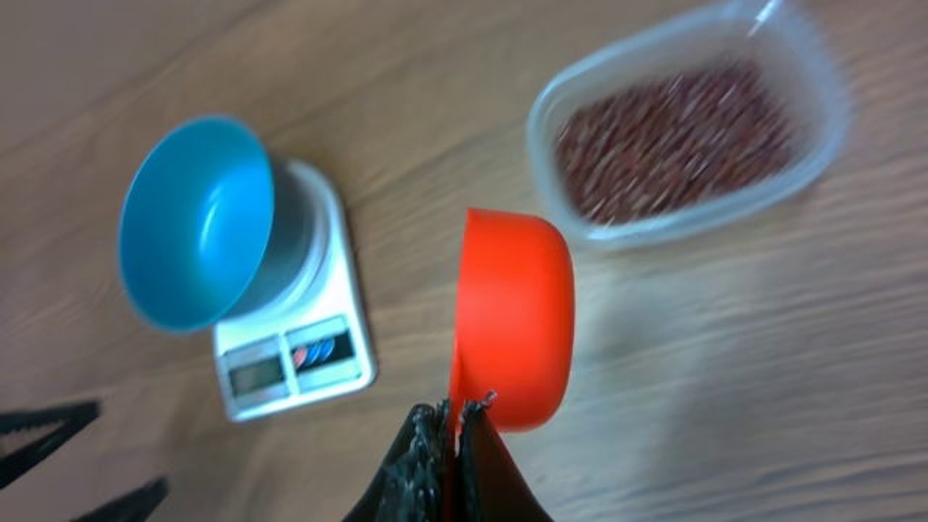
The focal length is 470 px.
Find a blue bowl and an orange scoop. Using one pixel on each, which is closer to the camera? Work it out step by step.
Blue bowl: at (197, 208), depth: about 42.3 cm
Orange scoop: at (514, 321), depth: about 10.5 cm
Depths: 10.5 < 42.3
Answer: orange scoop
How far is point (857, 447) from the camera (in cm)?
26.8
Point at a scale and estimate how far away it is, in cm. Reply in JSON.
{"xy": [295, 357], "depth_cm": 40.2}
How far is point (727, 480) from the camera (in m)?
0.288
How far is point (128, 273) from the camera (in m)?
0.378
